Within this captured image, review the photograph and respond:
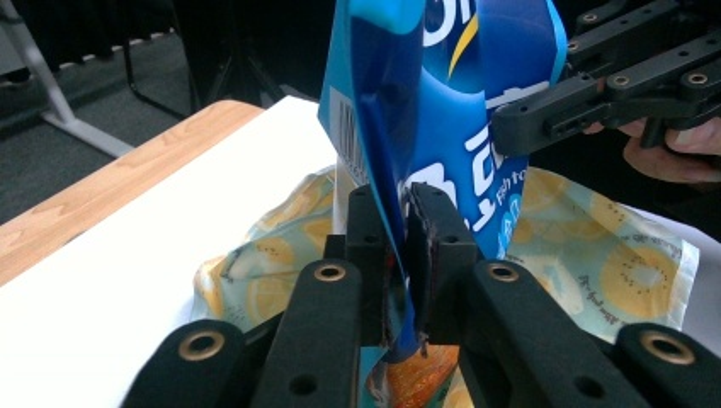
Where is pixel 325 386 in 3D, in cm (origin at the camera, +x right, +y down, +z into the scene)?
(-0.4, 2.3, 4.7)

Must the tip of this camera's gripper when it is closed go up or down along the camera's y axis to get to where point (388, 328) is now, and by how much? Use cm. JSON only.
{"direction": "down", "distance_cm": 2.3}

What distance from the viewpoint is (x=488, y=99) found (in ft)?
0.485

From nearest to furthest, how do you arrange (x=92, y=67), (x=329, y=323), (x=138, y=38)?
(x=329, y=323) < (x=92, y=67) < (x=138, y=38)

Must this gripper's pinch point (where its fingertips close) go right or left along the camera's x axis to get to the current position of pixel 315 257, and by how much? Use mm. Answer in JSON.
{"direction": "left", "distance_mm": 38}

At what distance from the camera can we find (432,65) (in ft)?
0.298

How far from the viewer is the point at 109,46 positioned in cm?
192.9

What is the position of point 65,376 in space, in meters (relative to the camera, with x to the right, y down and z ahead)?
(-0.165, 0.096, 0.205)

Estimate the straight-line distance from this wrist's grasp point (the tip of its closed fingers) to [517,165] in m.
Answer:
0.087

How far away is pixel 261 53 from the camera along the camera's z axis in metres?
1.380

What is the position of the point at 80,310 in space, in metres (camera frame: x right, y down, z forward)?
(-0.179, 0.068, 0.234)

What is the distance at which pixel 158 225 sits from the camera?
11.39 inches

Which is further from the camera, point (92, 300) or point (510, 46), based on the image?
point (92, 300)

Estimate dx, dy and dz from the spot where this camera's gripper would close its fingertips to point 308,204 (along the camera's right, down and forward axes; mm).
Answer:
(-45, -7, 140)

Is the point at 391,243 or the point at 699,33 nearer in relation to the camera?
the point at 391,243

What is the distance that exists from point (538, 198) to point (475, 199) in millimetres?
139

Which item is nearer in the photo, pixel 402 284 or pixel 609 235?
pixel 402 284

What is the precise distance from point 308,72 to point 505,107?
54.29 inches

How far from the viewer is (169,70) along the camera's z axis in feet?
6.090

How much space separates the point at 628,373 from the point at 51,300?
30.4 cm

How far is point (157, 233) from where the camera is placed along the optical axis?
0.284 m

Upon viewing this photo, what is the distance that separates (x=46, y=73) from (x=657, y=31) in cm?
172.1

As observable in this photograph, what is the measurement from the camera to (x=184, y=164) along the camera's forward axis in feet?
1.240

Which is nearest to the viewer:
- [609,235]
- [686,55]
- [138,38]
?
[686,55]

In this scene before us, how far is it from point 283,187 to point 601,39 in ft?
0.823

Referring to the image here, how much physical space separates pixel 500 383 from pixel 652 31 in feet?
0.578

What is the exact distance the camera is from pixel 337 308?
61mm
